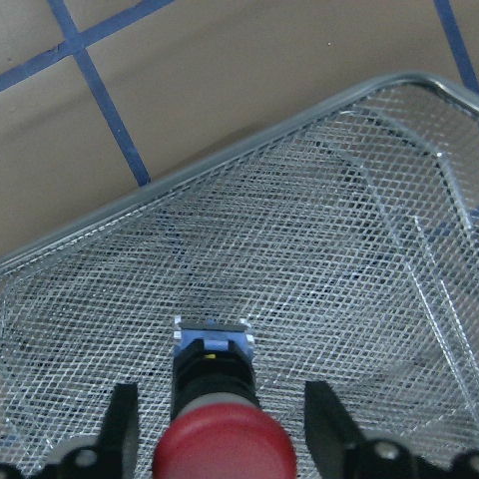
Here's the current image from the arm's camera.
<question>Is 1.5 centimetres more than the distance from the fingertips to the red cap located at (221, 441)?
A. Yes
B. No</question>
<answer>B.</answer>
